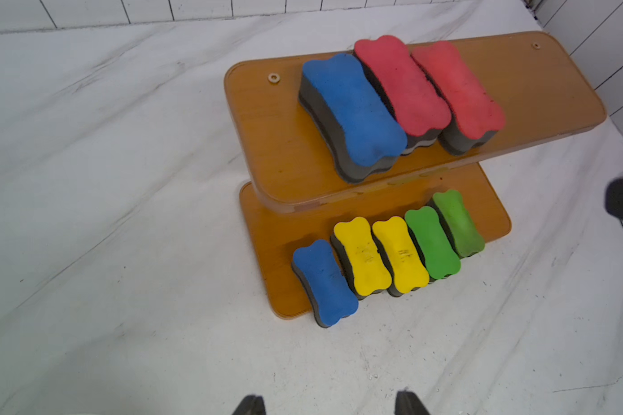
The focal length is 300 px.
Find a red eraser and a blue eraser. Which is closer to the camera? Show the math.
Red eraser: pixel (419, 108), depth ≈ 17.6 cm
Blue eraser: pixel (314, 263), depth ≈ 26.9 cm
Comparison: 17.6 < 26.9
Closer: red eraser
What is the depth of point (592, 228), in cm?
39.8
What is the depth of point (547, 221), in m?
0.384
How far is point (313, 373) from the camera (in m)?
0.265
